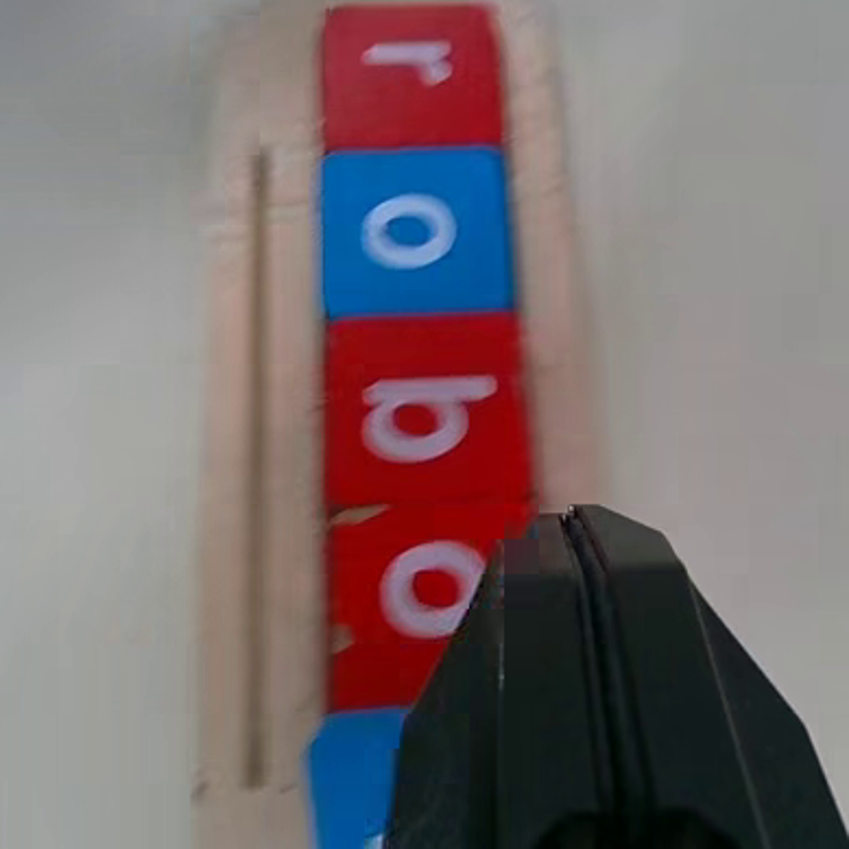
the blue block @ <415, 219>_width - 31 millimetres
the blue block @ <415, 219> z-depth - 146 millimetres
